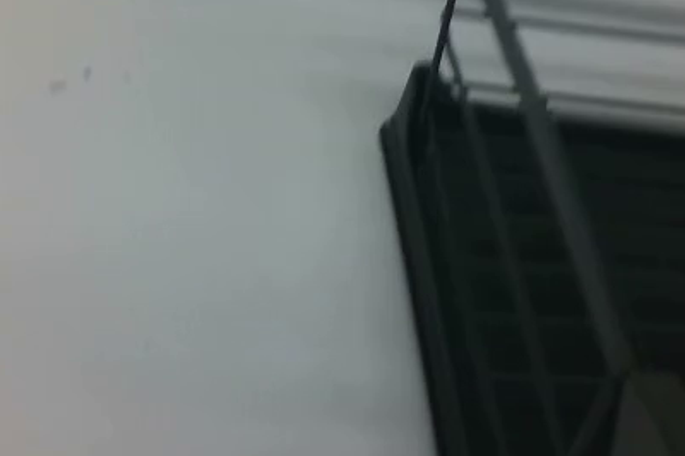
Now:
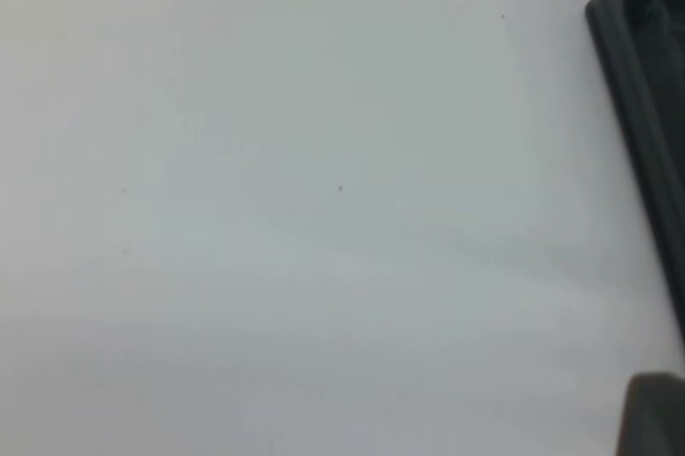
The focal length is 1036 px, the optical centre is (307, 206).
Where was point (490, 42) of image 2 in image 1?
[291, 174]
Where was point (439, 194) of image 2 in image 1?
[234, 344]
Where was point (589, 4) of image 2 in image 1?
[383, 127]
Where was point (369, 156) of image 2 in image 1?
[172, 309]
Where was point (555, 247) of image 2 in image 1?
[334, 392]
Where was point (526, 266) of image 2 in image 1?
[307, 413]
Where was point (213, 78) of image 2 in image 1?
[28, 233]
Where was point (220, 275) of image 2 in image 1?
[28, 449]
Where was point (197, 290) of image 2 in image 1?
out of view
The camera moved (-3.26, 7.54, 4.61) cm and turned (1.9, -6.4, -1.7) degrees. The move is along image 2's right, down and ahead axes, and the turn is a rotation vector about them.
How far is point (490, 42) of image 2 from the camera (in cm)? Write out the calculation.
Match in image 1: (291, 174)
Lens distortion: small
With the camera's turn undone = (291, 174) rotated by (-1.9, 6.4, 1.7) degrees = (407, 210)
Disparity in y = 210 - 42 = 168 px
Pixels from centre = 210 - 206 = 4 px
Depth = (focal length · move down - pixels from centre · move ahead) / disparity = (1036 · 7.54 - 4 · 4.61) / 168 = (7811.44 - 18.44) / 168 = 7793 / 168 = 46.4 cm
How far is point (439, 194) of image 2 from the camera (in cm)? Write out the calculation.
Match in image 1: (234, 344)
Lens distortion: small
With the camera's turn undone = (234, 344) rotated by (-1.9, 6.4, 1.7) degrees = (345, 378)
Disparity in y = 378 - 194 = 184 px
Pixels from centre = 378 - 206 = 172 px
Depth = (focal length · move down - pixels from centre · move ahead) / disparity = (1036 · 7.54 - 172 · 4.61) / 184 = (7811.44 - 792.92) / 184 = 7018.52 / 184 = 38.1 cm
